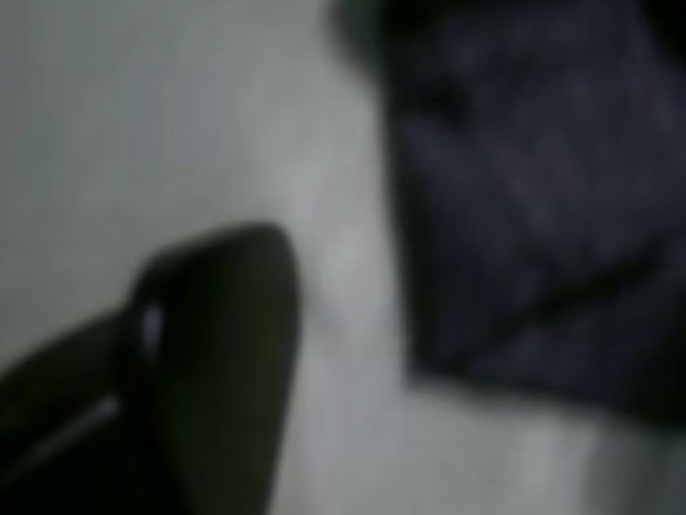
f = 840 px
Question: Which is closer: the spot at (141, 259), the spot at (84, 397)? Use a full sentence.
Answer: Of the two, the spot at (141, 259) and the spot at (84, 397), the one nearest the camera is the spot at (84, 397).

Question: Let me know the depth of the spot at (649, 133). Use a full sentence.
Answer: The spot at (649, 133) has a depth from the camera of 122 mm.

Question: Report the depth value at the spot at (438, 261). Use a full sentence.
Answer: The estimated depth of the spot at (438, 261) from the camera is 120 mm.

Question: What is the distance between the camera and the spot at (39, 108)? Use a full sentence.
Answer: The scene depth at the spot at (39, 108) is 127 mm.

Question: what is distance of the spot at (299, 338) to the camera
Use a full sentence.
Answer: The estimated depth of the spot at (299, 338) from the camera is 120 mm.

